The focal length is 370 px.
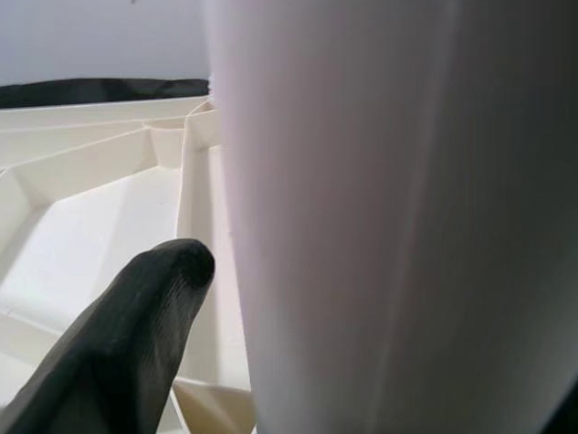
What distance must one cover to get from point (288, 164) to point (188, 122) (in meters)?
0.257

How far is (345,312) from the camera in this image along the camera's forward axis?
0.061 m

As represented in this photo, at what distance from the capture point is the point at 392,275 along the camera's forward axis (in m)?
0.057

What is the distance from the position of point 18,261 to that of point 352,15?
0.231m

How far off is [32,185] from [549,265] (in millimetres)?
292

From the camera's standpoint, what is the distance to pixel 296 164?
60 mm

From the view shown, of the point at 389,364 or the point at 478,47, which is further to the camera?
the point at 389,364

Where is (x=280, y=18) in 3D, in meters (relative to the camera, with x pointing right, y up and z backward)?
(-0.002, 0.041, -0.076)

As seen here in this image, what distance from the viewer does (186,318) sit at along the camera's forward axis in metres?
0.068

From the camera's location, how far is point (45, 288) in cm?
18.8

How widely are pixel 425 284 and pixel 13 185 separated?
0.920 ft

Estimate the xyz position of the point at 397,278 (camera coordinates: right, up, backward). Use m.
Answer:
(0.017, -0.009, -0.057)

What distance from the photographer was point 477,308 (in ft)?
0.184

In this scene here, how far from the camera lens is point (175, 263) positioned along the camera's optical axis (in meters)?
0.076

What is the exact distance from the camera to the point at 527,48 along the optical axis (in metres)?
0.041

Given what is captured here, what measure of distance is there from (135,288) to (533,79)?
70mm

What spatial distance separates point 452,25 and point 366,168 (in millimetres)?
20

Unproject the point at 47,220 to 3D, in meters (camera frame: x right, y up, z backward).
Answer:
(-0.157, -0.002, -0.239)

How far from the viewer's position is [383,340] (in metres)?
0.062

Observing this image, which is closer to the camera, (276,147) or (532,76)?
(532,76)

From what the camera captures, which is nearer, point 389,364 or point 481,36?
point 481,36
